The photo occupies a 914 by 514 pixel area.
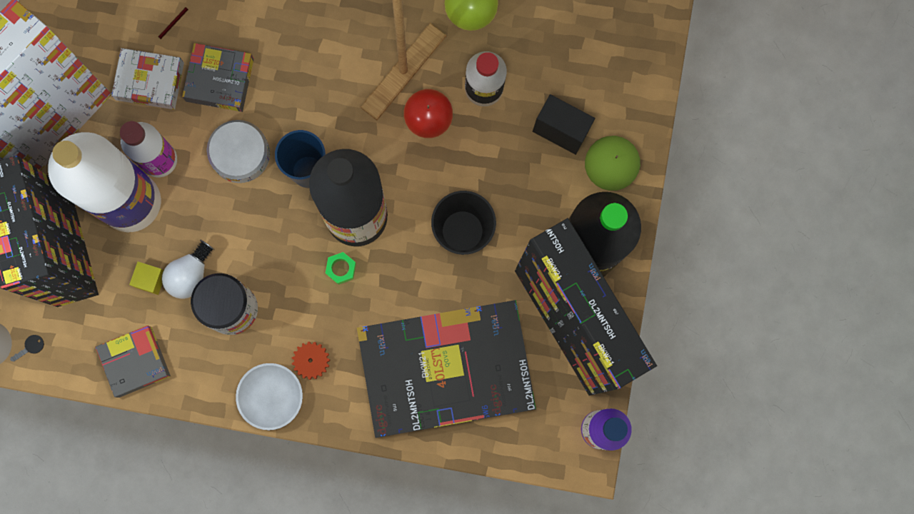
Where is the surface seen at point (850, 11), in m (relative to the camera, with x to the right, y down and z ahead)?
(0.828, -0.516, 2.628)

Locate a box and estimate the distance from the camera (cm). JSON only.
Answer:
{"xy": [582, 310], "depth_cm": 146.1}

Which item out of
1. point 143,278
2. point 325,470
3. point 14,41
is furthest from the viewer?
point 325,470

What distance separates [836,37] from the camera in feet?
8.594

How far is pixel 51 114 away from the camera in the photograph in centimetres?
166.9

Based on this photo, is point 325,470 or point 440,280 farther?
point 325,470

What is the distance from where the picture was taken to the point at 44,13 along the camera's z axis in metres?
1.802

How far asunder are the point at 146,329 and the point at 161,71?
36.5cm

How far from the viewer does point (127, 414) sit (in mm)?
2486

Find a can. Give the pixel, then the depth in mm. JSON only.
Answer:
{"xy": [238, 151], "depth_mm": 1743}

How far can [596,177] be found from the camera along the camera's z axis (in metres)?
1.729

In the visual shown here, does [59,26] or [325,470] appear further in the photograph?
[325,470]

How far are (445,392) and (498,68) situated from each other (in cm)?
44.8

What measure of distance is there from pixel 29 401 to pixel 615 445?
4.499 ft

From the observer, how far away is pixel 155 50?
5.896 feet

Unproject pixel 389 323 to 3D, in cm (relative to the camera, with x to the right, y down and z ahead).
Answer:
(-9.3, 9.2, 172.2)

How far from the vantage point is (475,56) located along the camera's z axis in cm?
171.1

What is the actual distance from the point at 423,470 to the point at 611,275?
868 millimetres

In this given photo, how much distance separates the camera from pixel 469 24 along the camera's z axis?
1.761 meters
